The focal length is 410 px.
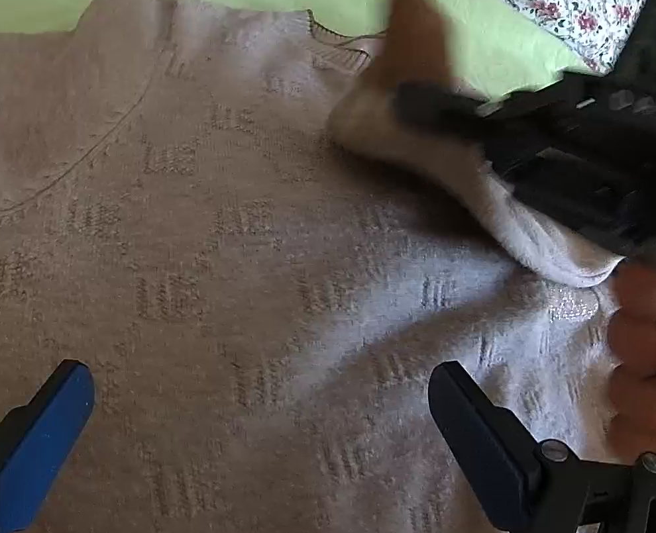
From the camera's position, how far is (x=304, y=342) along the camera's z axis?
0.542 feet

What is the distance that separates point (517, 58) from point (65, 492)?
0.613 metres

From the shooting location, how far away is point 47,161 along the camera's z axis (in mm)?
148

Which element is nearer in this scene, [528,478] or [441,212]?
[528,478]

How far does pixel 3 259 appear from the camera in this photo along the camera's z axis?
0.121 m

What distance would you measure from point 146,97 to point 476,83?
36.3 cm

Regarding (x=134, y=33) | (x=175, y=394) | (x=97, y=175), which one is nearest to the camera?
(x=175, y=394)

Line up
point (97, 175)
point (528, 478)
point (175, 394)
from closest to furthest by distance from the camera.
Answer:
point (528, 478), point (175, 394), point (97, 175)

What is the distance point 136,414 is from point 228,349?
0.043m

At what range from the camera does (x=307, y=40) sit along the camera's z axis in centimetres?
27.6

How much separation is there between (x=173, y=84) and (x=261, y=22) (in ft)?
0.340

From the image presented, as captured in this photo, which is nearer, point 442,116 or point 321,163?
point 442,116

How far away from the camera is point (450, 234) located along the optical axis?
0.223 metres

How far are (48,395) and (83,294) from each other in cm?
6.8

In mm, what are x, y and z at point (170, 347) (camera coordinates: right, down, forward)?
(-57, 30, 141)

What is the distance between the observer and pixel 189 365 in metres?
0.141

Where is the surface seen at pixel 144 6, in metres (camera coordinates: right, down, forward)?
(-0.107, -0.160, 0.195)

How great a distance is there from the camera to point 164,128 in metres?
0.188

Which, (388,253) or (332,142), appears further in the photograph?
(332,142)

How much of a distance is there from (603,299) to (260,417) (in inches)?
11.76

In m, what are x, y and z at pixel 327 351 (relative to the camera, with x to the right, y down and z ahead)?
(0.000, 0.036, 0.169)

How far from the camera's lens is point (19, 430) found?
0.061 m

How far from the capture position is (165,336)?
142 millimetres
